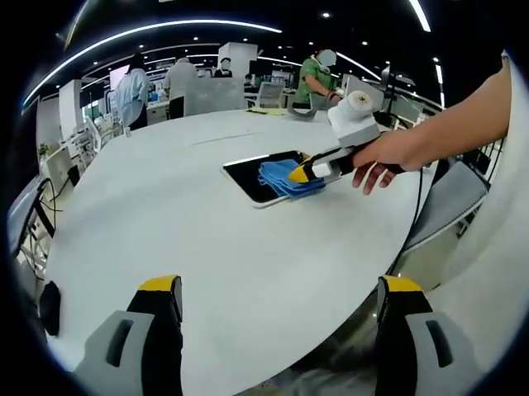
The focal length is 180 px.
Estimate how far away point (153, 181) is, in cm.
33.3
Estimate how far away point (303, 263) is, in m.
0.211
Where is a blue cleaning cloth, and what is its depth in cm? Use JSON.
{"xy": [274, 173], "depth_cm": 34.3}
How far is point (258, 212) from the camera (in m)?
0.281
